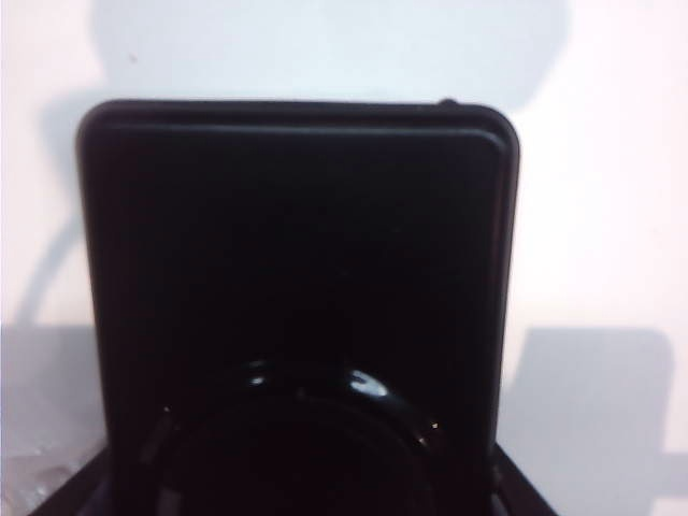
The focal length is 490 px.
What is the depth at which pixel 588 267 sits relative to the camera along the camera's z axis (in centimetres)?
9.4

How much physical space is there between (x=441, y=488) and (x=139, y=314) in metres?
0.055

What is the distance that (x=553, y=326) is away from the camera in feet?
0.319

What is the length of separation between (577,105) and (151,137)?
0.072 m

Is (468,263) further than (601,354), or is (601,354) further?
(601,354)

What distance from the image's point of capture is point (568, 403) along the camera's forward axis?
0.332ft

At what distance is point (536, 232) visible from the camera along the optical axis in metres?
0.093

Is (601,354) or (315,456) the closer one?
(315,456)

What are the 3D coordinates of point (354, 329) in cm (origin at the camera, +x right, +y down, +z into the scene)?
(0.1, 1.1, 7.4)

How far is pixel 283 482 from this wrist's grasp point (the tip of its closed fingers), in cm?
1.9

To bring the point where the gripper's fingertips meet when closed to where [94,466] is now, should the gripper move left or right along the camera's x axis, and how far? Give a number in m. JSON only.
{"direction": "left", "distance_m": 0.035}

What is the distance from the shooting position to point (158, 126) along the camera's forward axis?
0.071 metres

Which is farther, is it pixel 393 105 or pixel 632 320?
pixel 632 320

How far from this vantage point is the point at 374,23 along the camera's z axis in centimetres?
8.4

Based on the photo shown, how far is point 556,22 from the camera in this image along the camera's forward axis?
0.084 meters

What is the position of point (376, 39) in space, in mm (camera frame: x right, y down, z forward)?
(5, -37, 84)

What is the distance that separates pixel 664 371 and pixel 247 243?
87 millimetres

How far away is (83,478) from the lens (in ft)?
0.269

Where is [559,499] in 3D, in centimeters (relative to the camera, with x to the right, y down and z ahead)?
(4.6, 5.3, 10.7)

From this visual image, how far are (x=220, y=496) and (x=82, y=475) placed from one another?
0.025m

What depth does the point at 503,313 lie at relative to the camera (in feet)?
0.250

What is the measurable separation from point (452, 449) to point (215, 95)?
72mm

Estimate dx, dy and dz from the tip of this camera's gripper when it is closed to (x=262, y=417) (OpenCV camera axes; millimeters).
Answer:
(-4, -13, -21)

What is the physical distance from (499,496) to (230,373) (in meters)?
0.051
